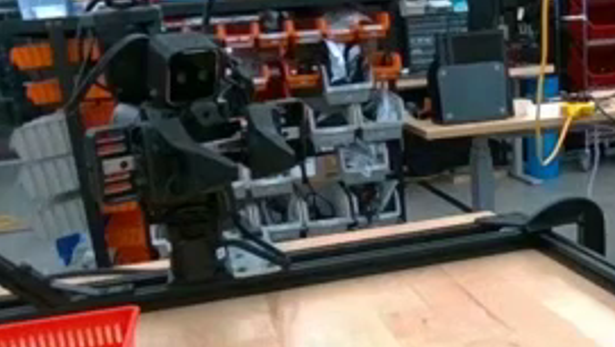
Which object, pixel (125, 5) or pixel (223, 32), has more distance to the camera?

pixel (223, 32)

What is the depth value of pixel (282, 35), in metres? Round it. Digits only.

2.3

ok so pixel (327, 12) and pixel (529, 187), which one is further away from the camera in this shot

pixel (529, 187)

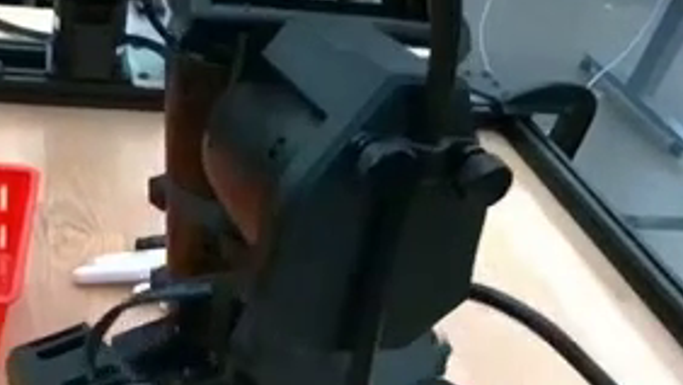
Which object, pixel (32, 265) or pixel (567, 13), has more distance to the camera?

pixel (567, 13)

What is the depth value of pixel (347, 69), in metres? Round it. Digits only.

0.2

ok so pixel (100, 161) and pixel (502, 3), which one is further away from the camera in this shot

pixel (502, 3)

